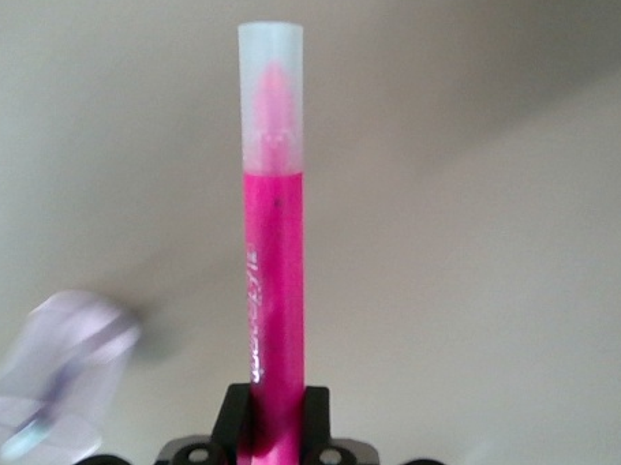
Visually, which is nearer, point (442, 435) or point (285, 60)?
point (285, 60)

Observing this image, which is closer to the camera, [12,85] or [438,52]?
[438,52]

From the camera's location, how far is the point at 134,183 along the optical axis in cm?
33.0

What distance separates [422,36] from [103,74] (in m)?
0.165

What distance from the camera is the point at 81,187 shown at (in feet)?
1.112

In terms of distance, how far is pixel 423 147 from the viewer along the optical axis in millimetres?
282

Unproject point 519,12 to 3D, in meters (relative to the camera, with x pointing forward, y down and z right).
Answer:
(0.225, -0.095, 0.091)

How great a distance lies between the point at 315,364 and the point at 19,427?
0.736 feet

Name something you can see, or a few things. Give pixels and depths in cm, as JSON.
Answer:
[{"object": "pen", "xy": [275, 306], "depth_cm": 13.7}]

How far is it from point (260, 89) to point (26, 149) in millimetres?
254

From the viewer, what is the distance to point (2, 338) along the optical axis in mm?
497

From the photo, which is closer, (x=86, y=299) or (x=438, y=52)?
(x=438, y=52)

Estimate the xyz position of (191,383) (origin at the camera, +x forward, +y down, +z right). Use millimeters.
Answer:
(509, 145, -114)

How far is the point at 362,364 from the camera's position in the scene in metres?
0.441

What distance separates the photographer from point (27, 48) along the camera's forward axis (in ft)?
0.894

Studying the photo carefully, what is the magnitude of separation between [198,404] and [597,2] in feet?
1.577

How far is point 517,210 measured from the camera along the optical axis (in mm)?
303

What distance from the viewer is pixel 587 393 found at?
42.7 centimetres
